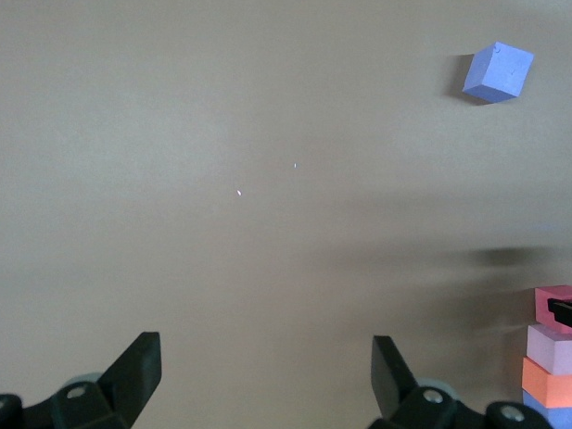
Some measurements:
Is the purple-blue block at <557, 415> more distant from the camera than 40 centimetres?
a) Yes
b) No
a) Yes
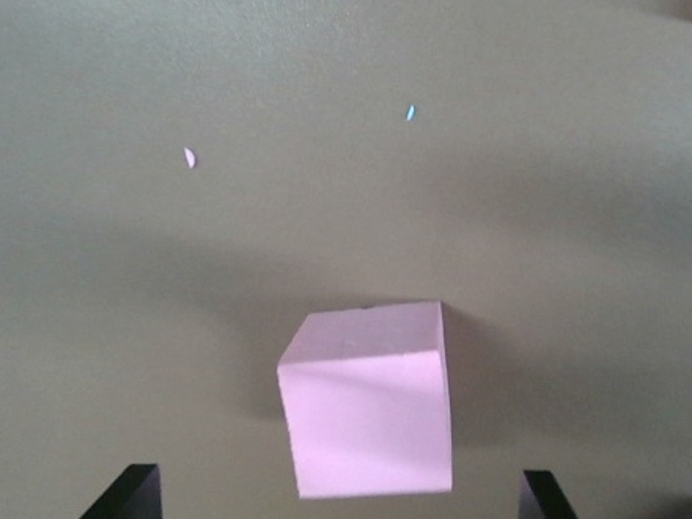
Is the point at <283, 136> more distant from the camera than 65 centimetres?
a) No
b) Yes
a) No
